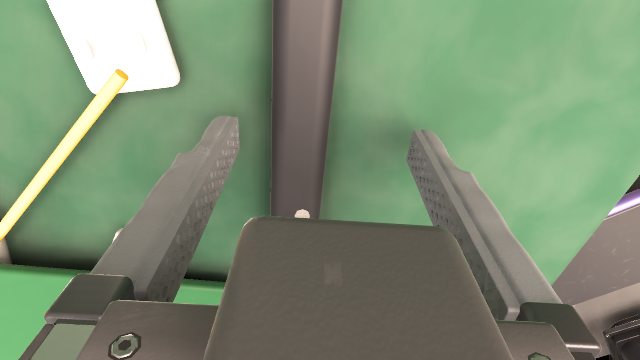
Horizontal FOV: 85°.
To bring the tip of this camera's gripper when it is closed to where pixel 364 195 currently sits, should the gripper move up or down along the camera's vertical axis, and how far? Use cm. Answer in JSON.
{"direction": "down", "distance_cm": 2.8}

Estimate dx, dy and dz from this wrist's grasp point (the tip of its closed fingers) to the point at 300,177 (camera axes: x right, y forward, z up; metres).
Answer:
(-0.012, 0.008, -0.018)

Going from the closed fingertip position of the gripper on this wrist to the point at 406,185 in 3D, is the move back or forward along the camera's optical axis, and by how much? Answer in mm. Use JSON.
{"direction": "forward", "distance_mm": 34}

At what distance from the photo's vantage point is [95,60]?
0.511 ft

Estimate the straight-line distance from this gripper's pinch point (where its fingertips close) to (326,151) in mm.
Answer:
9

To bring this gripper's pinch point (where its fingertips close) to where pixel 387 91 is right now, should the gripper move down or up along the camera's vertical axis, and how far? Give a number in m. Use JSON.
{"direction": "up", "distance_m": 0.024}

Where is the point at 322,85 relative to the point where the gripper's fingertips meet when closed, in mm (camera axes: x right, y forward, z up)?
(-1, -16, 21)

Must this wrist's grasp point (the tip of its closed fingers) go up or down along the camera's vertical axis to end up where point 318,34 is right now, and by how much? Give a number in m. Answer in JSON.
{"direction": "up", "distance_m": 0.038}

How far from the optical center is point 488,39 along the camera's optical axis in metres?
0.159

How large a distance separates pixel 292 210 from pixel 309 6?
98 mm

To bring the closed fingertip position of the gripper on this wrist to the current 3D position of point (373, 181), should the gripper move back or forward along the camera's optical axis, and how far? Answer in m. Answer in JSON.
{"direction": "forward", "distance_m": 0.033}

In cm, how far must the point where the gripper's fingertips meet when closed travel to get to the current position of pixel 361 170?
3.8

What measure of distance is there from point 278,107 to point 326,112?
0.022 m

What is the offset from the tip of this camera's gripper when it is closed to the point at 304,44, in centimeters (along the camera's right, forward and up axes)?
(-0.9, -2.6, 3.5)

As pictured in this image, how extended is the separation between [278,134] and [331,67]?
0.127 feet

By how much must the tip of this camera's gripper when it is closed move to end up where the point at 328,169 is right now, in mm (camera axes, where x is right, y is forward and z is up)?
(2, 28, -14)

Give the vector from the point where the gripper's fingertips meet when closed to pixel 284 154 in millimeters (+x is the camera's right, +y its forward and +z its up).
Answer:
(-19, 1, -7)

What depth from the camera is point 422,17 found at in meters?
0.154

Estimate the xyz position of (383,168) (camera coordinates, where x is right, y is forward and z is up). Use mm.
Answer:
(35, 195, 6)

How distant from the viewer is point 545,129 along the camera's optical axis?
18.2 cm
